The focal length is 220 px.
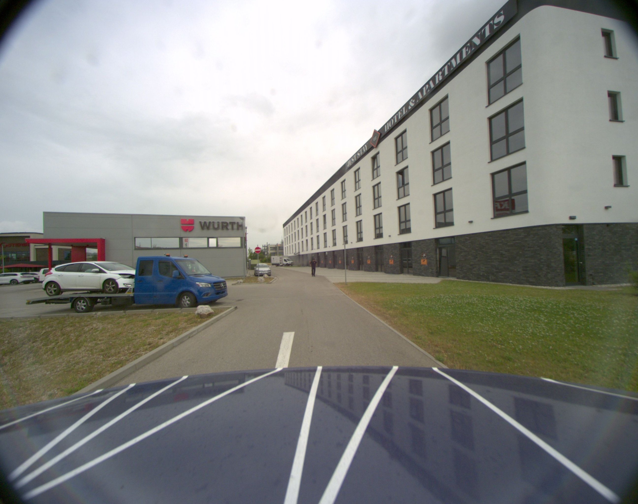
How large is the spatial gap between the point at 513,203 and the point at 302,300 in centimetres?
1209

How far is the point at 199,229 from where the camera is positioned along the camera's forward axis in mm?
23045

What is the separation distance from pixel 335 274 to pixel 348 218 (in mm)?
9264

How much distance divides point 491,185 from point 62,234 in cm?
3313

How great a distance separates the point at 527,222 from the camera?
10.9 m

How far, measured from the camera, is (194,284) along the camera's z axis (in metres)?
9.00

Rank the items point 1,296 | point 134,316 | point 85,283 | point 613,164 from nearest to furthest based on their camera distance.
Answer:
1. point 134,316
2. point 85,283
3. point 613,164
4. point 1,296

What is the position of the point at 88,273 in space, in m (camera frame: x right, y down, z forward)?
(-9.93, 0.80, 9.59)

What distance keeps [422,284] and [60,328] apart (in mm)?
16676

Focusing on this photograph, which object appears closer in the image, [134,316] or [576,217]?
[134,316]

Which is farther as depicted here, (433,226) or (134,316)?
(433,226)

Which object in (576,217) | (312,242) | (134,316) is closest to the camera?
(134,316)

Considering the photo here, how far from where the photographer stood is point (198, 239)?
909 inches

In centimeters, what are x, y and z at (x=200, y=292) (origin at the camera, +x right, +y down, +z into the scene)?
(-477, 153, 895)

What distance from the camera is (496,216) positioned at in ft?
41.1

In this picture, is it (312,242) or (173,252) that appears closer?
(173,252)

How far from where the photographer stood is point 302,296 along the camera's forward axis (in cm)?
1177

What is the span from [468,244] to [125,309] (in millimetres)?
18991

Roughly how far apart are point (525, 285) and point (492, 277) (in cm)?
159

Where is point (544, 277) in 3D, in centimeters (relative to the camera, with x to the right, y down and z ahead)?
(1043, 105, 1041)

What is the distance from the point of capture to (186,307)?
886cm

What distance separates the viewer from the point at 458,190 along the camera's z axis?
1443 centimetres

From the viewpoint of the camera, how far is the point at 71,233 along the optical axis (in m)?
19.9
